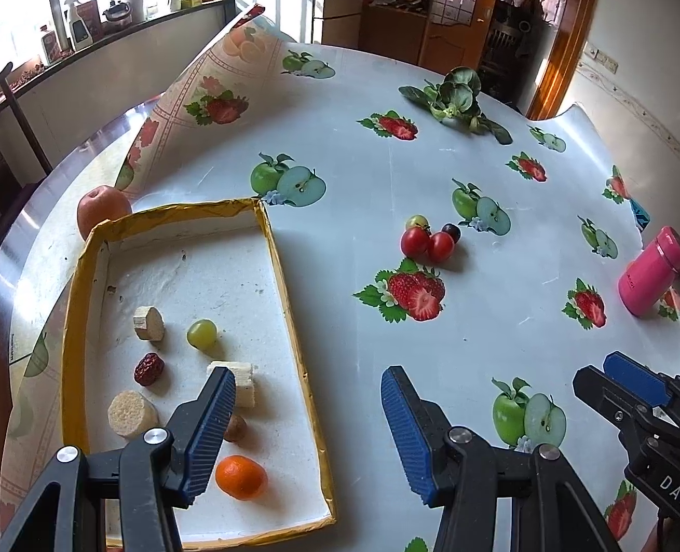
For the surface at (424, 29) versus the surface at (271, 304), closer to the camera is the surface at (271, 304).
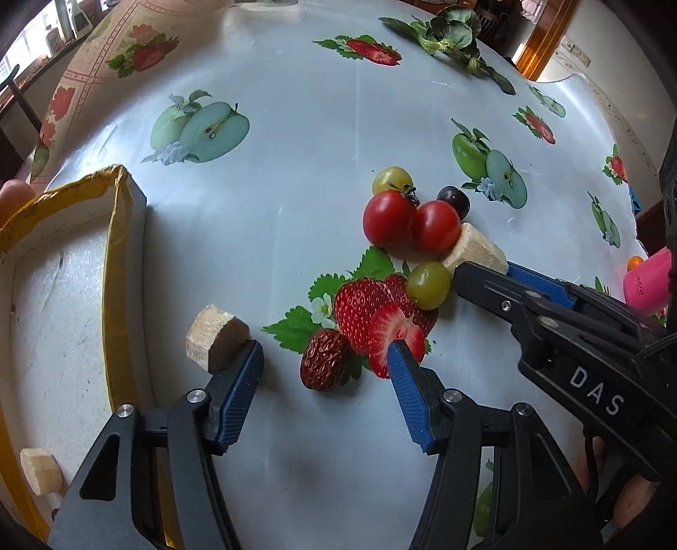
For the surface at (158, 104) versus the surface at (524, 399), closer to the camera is the surface at (524, 399).
